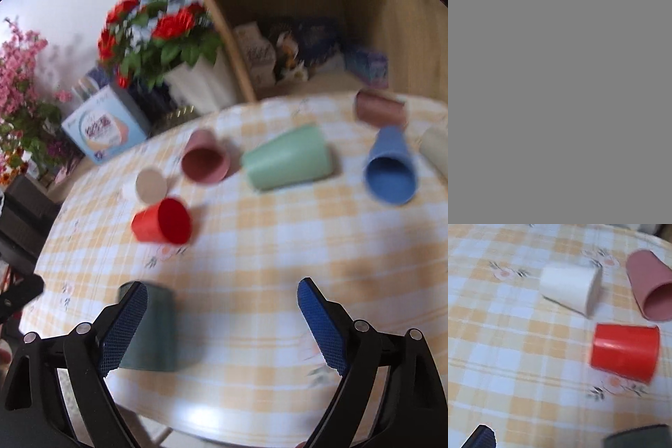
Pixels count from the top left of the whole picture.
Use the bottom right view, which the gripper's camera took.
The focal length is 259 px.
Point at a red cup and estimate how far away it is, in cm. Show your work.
Location: (624, 351)
Edge pixels: (592, 343), (659, 356)
Size in pixels = √((659 - 592)² + (356 - 343)²) = 68 px
True size ≈ 6.8 cm
Distance from the camera = focal length · true size / size in pixels = 259 · 6.8 / 68 = 25.9 cm
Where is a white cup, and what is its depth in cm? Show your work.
Location: (570, 286)
Edge pixels: (561, 305), (580, 264)
Size in pixels = √((580 - 561)² + (305 - 264)²) = 45 px
True size ≈ 5.6 cm
Distance from the camera = focal length · true size / size in pixels = 259 · 5.6 / 45 = 32.2 cm
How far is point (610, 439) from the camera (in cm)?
24.0
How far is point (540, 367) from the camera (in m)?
0.275
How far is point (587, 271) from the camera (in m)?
0.293
